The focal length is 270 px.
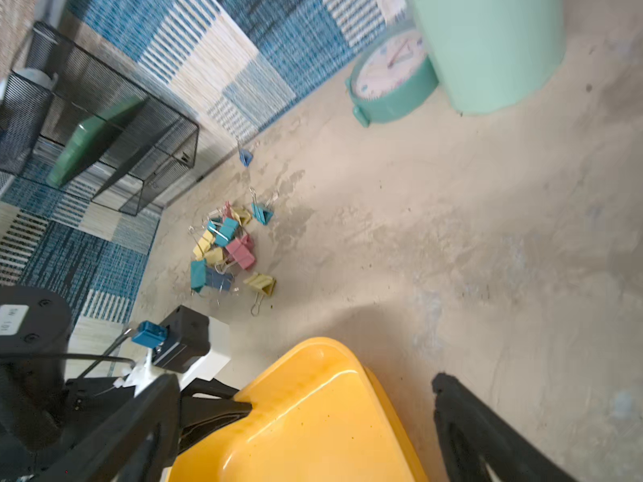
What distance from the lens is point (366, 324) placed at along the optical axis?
29.3 centimetres

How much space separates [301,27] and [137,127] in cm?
46.1

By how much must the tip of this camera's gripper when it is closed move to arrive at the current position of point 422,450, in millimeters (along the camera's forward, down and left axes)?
(129, 107, -86)

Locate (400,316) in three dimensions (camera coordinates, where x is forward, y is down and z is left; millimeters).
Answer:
(275, 69, -77)

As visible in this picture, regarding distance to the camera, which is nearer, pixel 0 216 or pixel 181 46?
pixel 181 46

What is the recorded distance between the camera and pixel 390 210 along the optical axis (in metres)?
0.33

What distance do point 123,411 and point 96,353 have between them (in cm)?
87.1

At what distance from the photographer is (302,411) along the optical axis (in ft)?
0.94

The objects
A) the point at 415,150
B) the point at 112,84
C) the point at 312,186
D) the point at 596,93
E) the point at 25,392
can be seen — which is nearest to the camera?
the point at 25,392

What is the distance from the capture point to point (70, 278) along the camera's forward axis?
0.69 m

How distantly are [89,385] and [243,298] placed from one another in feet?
0.81

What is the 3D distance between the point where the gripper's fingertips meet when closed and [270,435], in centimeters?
25.7

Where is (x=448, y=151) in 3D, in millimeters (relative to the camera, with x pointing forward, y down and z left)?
(309, -93, -140)

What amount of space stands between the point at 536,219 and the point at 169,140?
29.71 inches

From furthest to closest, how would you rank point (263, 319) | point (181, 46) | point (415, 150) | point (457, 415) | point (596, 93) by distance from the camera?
1. point (181, 46)
2. point (263, 319)
3. point (415, 150)
4. point (596, 93)
5. point (457, 415)

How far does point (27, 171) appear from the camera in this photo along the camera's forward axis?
637mm

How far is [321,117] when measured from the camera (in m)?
0.49

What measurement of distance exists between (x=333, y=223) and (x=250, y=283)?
6.04 inches

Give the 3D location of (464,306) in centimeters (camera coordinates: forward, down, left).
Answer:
(24.4, 5.3, -12.3)

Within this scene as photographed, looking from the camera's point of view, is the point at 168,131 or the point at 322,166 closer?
the point at 322,166

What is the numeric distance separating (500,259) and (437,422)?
186 millimetres

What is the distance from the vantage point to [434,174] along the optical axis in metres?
0.31

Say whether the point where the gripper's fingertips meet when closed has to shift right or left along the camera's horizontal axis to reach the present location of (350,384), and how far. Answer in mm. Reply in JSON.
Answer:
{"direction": "right", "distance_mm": 33}

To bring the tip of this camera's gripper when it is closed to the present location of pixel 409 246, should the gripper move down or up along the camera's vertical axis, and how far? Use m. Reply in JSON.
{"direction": "up", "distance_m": 0.044}

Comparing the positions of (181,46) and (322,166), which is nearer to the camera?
(322,166)

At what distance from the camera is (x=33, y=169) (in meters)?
0.66

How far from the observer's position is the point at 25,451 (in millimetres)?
176
